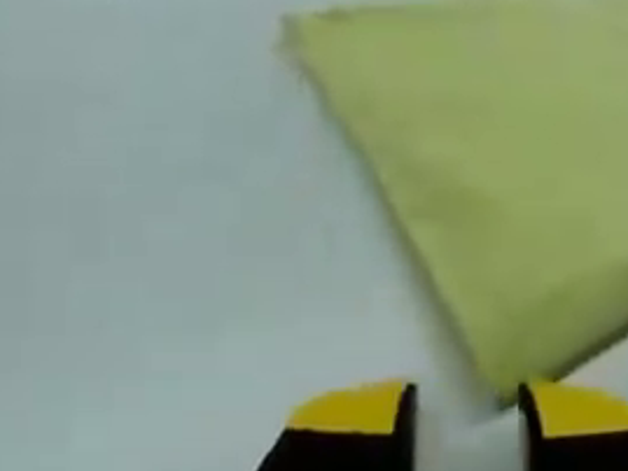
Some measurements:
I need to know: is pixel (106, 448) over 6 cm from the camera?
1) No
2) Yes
2
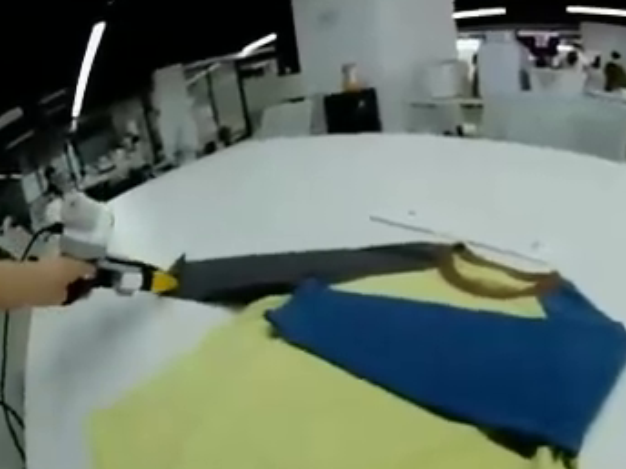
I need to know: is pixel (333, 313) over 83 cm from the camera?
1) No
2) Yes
1
